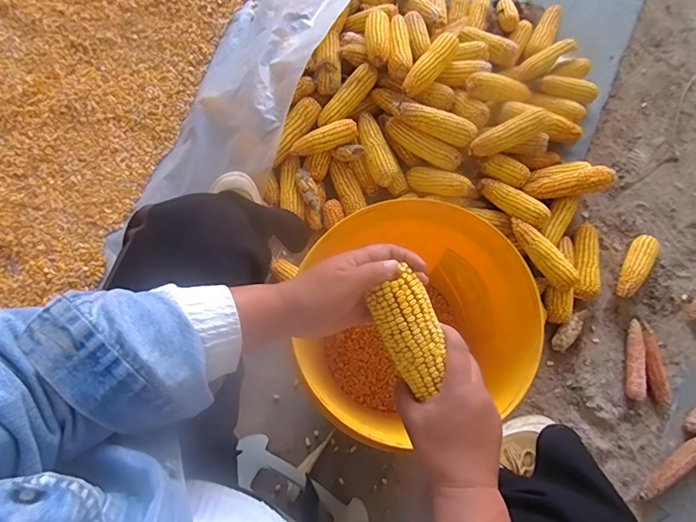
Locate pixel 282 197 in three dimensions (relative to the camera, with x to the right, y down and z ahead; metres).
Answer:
(-0.135, -0.132, 0.881)

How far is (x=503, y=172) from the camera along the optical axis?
845mm

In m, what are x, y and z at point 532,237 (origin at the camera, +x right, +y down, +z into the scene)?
(0.348, -0.044, 0.803)

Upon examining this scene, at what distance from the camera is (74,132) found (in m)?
0.96

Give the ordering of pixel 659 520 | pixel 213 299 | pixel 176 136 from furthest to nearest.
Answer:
1. pixel 176 136
2. pixel 659 520
3. pixel 213 299

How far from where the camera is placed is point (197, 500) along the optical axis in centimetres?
35.3

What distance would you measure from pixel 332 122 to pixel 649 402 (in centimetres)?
81.1

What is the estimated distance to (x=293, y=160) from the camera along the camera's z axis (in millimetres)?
898

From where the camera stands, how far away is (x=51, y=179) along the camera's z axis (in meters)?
0.94

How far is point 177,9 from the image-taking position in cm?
103.4

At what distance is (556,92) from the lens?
3.038ft

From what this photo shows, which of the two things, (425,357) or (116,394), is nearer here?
(116,394)

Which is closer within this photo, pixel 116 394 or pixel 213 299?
pixel 116 394

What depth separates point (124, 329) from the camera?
1.001 ft

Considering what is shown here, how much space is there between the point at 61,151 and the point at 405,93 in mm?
769

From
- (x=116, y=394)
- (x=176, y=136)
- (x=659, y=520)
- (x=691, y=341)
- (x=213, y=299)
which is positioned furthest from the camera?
(x=176, y=136)

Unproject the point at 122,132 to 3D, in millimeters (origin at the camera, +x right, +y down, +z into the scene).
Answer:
(-508, -290, 960)

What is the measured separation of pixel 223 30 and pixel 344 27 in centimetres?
30.3

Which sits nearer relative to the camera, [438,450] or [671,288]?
[438,450]

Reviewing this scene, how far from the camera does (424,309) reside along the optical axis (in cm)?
38.2

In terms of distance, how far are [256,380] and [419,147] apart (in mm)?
568

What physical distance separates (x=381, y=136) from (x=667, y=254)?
643mm

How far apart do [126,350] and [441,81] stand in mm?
818
